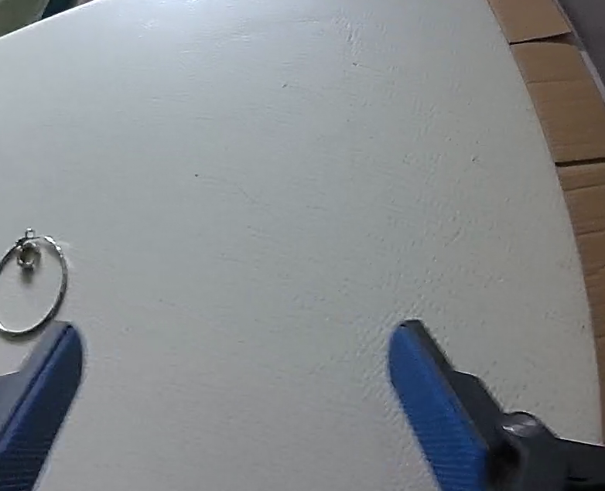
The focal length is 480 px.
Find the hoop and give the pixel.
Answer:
(22,325)

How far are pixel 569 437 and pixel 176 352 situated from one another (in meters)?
0.14

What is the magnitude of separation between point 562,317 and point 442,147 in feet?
0.25

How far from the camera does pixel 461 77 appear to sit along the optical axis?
0.18m

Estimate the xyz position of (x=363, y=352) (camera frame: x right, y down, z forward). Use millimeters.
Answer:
(20, 35, 151)

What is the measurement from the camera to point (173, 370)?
16.4 cm

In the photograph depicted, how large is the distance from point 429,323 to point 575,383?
2.11 inches

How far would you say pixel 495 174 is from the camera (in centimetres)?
16.3

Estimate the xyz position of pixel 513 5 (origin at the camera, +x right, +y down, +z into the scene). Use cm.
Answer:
(40.7, -42.6, 74.2)

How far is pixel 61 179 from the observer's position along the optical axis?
8.48 inches

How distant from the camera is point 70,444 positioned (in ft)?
0.52

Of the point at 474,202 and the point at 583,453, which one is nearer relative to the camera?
the point at 583,453

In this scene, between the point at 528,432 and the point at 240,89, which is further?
the point at 240,89

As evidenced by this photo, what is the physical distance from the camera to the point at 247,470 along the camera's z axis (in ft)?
0.47

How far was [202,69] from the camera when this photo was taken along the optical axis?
0.22m

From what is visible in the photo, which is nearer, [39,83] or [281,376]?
[281,376]

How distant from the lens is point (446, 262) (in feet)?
0.51

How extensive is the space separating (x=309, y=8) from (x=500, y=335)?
0.581 ft
